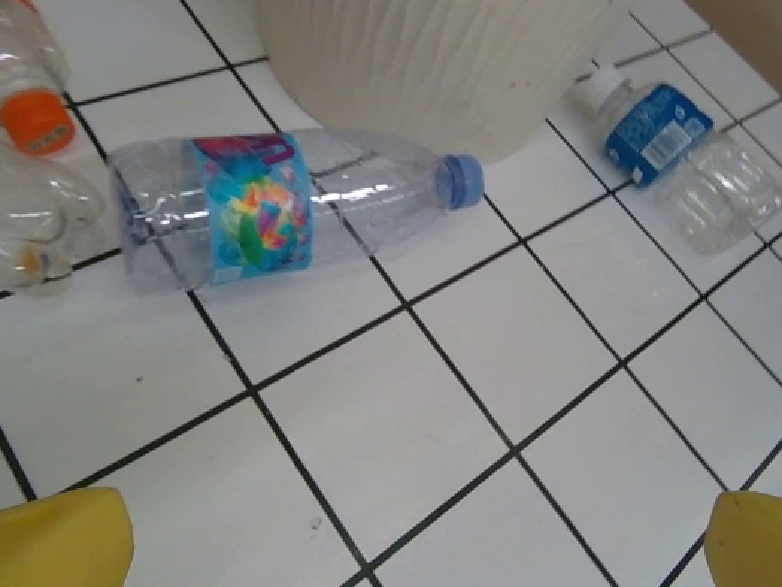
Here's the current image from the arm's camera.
<question>How far does the orange cap sit to either side of the jaws in mm? Leave out the unit. Use signs: + is right.</question>
<answer>-191</answer>
<question>Tell me the sideways distance I'd have to cover to line up with the big round cream-white bin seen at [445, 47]. In mm, please. Leave out the unit. Use signs: + is right.</question>
<answer>14</answer>
<question>Would a 300 mm advance of the TCP along its approach vector fall short of the big round cream-white bin? True or false?</question>
<answer>False</answer>
<question>How far past the fingertips, in the pointing direction, is the orange cap in mm? Leave out the unit.</question>
<answer>233</answer>
